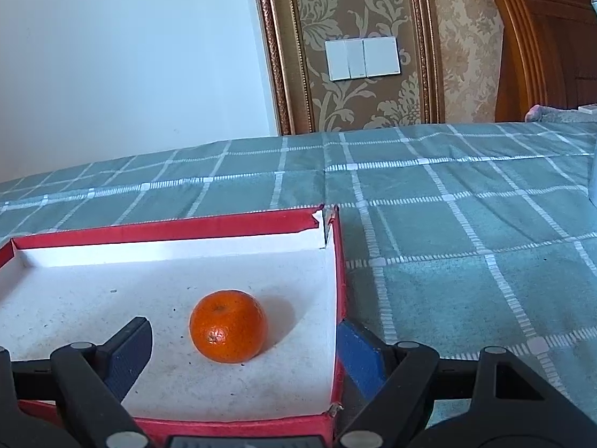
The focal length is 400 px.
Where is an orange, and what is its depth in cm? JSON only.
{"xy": [226, 322], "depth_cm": 21.3}
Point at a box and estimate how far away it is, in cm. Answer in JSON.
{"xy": [42, 293], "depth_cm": 32.2}
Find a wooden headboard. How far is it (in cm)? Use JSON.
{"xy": [553, 47], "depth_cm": 76.6}
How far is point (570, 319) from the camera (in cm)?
19.0
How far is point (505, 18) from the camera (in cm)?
76.0
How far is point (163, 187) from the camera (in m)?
0.518
